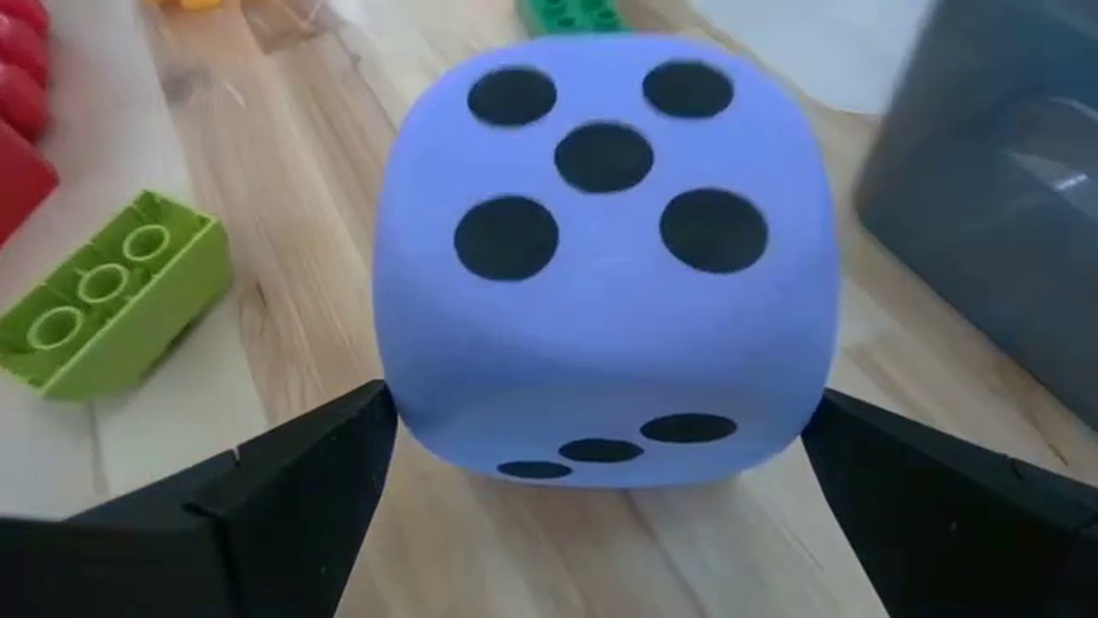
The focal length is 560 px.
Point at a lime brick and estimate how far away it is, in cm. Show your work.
Pixel: (103, 301)
Edges: (73, 253), (164, 354)
Span in pixels = √((164 − 73)² + (354 − 253)²) = 136 px
Physical span ≈ 3.9 cm
Distance = focal length × physical span / span in pixels = 560 × 3.9 / 136 = 16.1 cm
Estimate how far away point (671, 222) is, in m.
0.079
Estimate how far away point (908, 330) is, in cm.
16.4
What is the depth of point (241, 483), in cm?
6.5
